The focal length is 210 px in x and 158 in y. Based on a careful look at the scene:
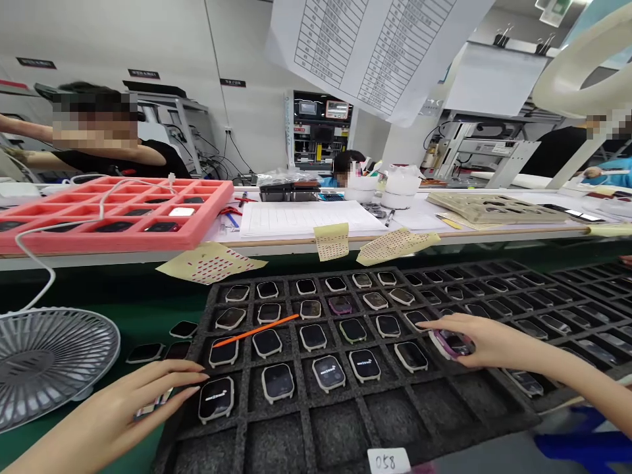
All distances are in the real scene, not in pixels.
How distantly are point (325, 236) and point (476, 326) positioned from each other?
282 mm

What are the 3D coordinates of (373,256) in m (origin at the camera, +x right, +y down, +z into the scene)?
(0.132, 0.059, 0.472)

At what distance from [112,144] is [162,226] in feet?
2.786

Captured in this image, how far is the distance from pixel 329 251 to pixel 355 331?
198mm

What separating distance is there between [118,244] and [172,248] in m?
0.070

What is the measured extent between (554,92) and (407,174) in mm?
286

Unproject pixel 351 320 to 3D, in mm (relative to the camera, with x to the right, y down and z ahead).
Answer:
(68, 204, 383)

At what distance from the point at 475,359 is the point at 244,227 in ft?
1.499

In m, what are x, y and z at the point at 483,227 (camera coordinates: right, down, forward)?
(0.416, -0.030, 0.501)

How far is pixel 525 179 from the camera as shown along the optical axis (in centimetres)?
107.4

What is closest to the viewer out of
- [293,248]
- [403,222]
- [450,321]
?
[450,321]

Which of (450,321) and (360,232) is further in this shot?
(360,232)

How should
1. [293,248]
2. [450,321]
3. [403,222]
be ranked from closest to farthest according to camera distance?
[450,321] → [293,248] → [403,222]

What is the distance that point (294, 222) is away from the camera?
17.98 inches

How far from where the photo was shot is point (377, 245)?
1.466 ft

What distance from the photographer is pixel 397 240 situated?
44.3cm

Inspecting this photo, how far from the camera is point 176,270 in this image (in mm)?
404

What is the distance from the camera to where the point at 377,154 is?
3.136 metres

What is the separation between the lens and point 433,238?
43.9 cm

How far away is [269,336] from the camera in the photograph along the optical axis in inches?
13.56

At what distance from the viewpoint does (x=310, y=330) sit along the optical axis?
362 mm

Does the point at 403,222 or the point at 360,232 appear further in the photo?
the point at 403,222
